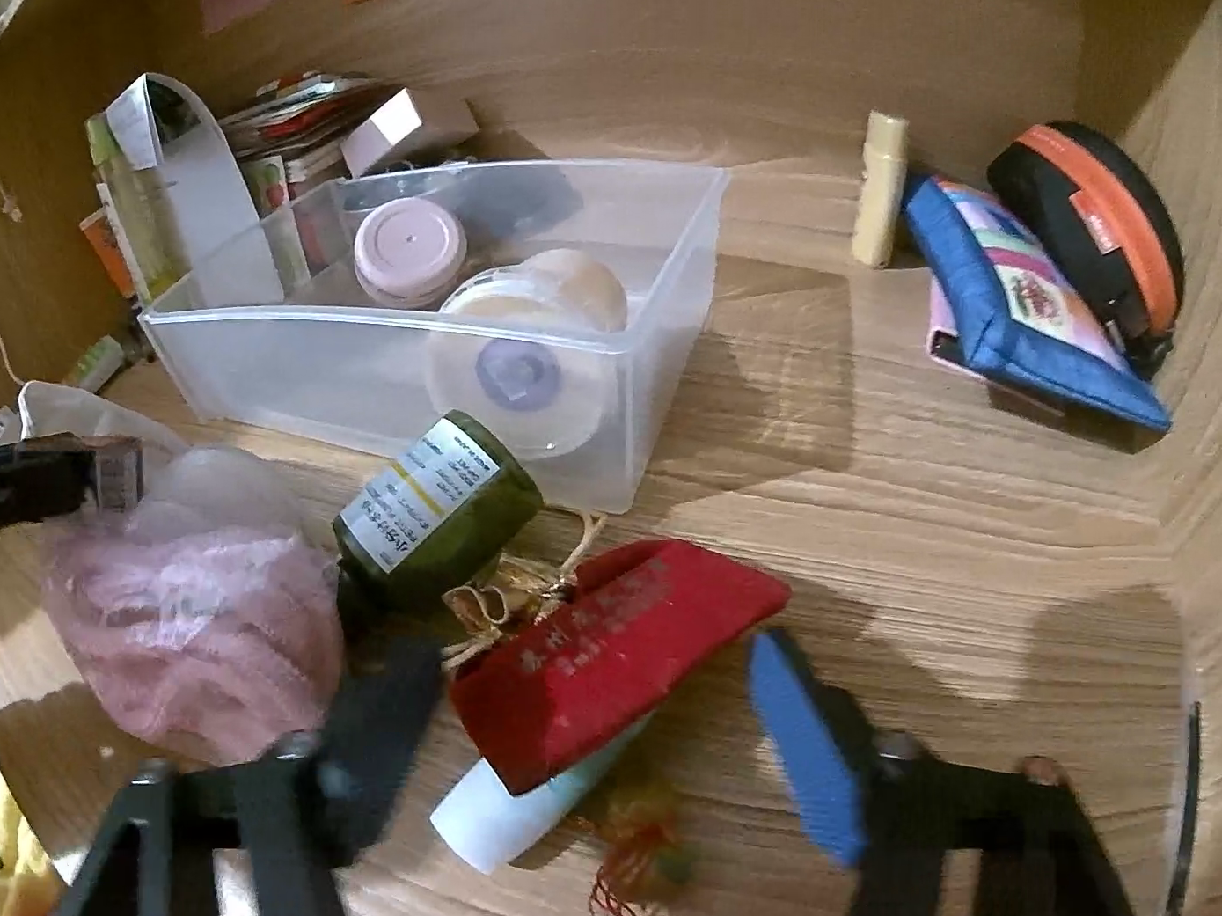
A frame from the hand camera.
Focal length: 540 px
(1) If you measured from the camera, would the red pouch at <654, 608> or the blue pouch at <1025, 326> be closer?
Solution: That's the red pouch.
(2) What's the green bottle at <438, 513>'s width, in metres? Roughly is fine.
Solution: That'd be about 0.04 m.
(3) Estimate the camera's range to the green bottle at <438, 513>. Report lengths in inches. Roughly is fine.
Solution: Its depth is about 5 in.
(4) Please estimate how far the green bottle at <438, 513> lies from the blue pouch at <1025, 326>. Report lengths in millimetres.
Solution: roughly 225 mm
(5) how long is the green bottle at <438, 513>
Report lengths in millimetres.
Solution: 56 mm or so.
